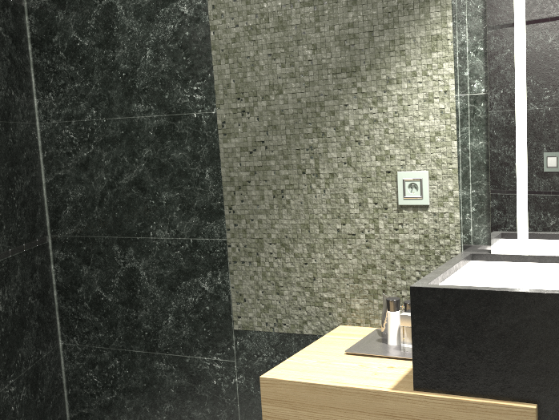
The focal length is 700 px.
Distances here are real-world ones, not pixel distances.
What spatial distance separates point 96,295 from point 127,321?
0.21 m

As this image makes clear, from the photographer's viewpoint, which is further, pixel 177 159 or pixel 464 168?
pixel 177 159

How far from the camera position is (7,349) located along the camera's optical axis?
3.08 metres

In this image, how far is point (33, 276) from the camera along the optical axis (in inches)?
134

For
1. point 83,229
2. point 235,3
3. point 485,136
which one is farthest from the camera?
point 83,229

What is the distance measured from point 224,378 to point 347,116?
4.32 feet

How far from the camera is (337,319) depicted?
9.40ft

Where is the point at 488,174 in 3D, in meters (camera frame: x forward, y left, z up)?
(2.49, -0.76, 0.13)

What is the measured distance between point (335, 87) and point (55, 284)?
1.81 metres

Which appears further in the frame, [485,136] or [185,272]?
[185,272]

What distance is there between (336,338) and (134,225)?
1179 millimetres

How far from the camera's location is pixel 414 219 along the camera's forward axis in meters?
2.65

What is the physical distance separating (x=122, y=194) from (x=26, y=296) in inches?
24.5

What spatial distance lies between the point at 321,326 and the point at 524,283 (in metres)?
0.92

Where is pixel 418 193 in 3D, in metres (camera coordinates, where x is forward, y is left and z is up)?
(2.62, -0.53, 0.06)

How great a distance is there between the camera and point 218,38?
2.99 meters

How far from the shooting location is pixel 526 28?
2.33 metres

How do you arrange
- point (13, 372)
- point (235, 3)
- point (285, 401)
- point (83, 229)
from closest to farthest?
point (285, 401) → point (235, 3) → point (13, 372) → point (83, 229)

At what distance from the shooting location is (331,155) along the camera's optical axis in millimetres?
2792

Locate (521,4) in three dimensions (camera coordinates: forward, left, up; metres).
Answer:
(2.33, -0.83, 0.70)

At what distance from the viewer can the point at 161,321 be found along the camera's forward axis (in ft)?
10.9

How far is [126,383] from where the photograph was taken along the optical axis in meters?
3.48

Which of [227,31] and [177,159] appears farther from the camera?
[177,159]
